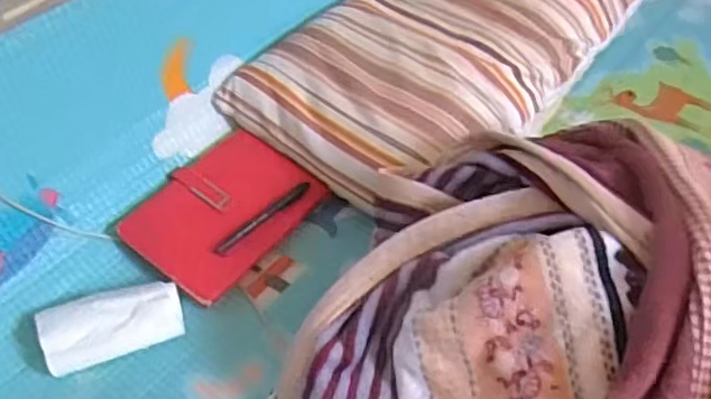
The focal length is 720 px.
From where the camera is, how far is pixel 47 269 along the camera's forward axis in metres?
0.77

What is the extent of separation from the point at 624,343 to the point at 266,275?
0.39 meters

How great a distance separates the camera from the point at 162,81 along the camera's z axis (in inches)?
33.47

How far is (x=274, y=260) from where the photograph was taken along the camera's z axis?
2.660 ft

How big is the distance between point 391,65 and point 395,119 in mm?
85

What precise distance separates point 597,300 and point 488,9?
529mm

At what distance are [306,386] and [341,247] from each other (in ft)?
0.66

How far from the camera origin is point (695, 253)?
0.58m

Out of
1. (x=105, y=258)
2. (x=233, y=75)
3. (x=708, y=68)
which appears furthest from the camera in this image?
(x=708, y=68)

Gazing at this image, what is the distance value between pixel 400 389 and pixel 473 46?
1.551 feet

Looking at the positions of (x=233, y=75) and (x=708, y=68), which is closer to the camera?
(x=233, y=75)

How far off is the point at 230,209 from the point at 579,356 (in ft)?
1.37

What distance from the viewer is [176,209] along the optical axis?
813mm

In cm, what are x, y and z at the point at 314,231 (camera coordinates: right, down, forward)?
(-4.8, 3.7, 83.9)

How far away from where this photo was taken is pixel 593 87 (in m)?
0.99

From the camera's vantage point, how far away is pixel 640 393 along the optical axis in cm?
54.9

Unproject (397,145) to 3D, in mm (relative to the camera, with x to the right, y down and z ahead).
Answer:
(49, -63, 830)

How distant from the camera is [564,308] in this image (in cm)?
59.4

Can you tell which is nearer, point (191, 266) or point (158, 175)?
point (191, 266)

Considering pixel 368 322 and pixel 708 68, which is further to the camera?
pixel 708 68

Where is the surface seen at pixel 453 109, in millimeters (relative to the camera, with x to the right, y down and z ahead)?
(115, -106, 843)

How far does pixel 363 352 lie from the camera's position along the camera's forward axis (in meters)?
0.66

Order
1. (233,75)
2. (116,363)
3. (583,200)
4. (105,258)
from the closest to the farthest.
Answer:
(583,200)
(116,363)
(105,258)
(233,75)
